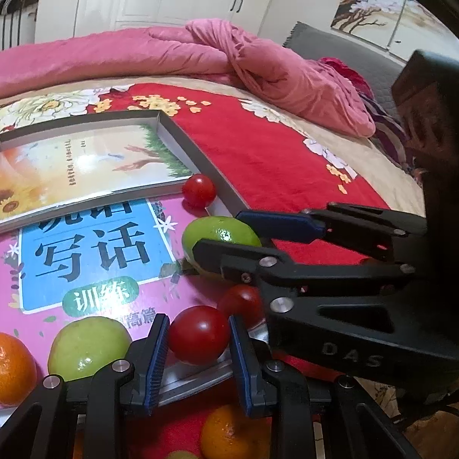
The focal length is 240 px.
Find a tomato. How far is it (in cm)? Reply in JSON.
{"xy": [198, 334], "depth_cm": 10.1}
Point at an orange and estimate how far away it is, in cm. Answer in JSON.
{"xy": [234, 440], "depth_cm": 9.2}
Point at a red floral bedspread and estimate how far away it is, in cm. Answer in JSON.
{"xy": [274, 164], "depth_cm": 27.7}
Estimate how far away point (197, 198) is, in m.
0.192
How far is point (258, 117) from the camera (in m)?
0.361
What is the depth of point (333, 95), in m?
0.467
